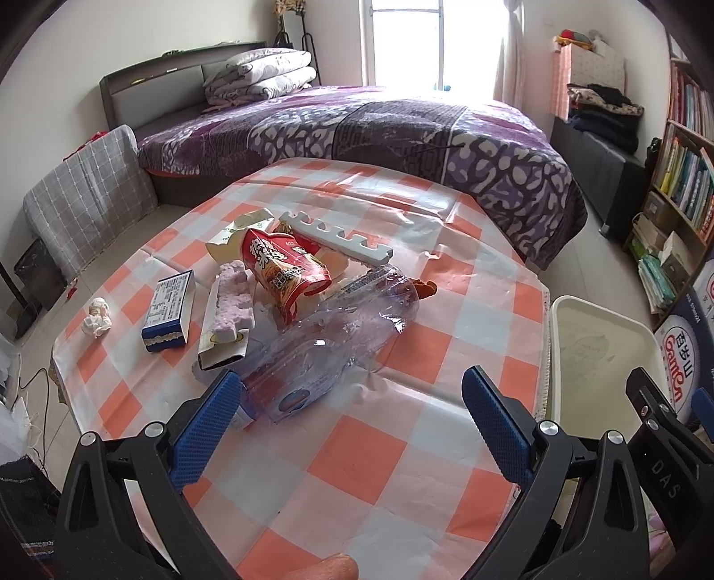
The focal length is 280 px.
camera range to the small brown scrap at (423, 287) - 249 millimetres
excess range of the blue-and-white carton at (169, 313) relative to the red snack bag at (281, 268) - 45 millimetres
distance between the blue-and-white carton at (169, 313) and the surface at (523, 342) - 371 millimetres
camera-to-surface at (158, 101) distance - 1064 millimetres
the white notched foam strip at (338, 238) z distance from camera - 265 millimetres
